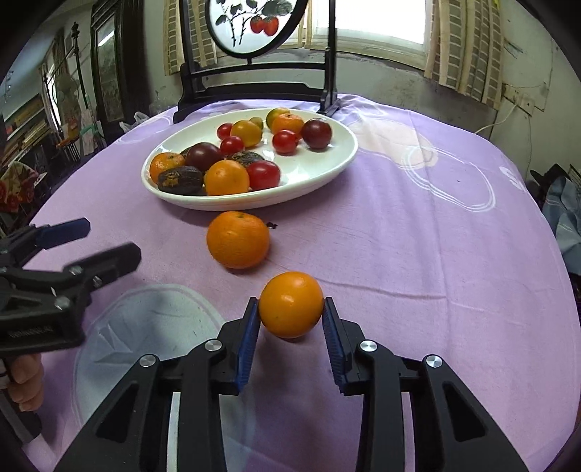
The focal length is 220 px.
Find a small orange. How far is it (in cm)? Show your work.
Pixel: (291, 304)
Edge pixels: (291, 271), (291, 339)
Size in pixels = 339 - 271 = 68 px
Physical size ≈ 3.5 cm
Depth = focal length · physical size / size in pixels = 220 · 3.5 / 68 = 11.3 cm
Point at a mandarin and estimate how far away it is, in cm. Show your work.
Pixel: (238, 239)
Edge pixels: (205, 238), (270, 243)
Size in pixels = √((270 - 205)² + (243 - 238)²) = 65 px
Physical size ≈ 4.5 cm
Depth = focal length · physical size / size in pixels = 220 · 4.5 / 65 = 15.2 cm
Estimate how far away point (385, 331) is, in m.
0.13
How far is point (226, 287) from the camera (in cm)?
15.0
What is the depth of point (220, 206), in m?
0.16
